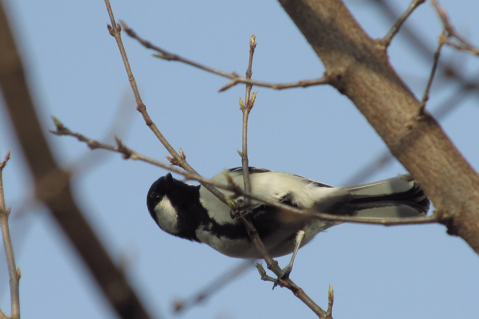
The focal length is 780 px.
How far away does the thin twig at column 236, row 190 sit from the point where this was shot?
36.4 centimeters

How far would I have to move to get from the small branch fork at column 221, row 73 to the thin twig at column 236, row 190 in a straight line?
5.6 centimeters

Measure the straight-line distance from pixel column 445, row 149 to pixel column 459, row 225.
3.5 centimeters

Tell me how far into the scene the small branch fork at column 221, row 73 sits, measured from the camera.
37.1 centimeters

